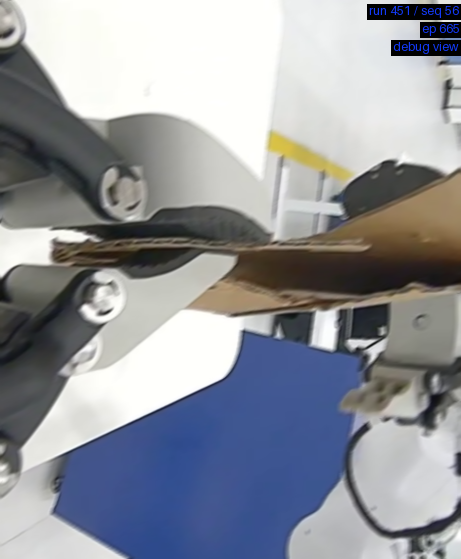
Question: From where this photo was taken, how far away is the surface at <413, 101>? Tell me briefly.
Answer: Estimated at 5242 mm.

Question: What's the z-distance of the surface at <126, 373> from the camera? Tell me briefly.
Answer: About 520 mm.

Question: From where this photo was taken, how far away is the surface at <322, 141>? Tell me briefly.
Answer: 2956 mm from the camera.

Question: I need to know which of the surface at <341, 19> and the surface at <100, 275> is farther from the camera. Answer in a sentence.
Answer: The surface at <341, 19> is deeper.

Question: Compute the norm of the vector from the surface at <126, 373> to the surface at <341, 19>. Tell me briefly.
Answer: Looks like 3030 mm.

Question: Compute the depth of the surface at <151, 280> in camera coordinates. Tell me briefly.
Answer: Roughly 103 mm from the viewpoint.

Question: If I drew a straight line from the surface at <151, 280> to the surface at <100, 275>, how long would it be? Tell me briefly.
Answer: Around 15 mm, point to point.

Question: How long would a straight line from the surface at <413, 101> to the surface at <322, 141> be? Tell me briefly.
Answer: Approximately 2983 mm.

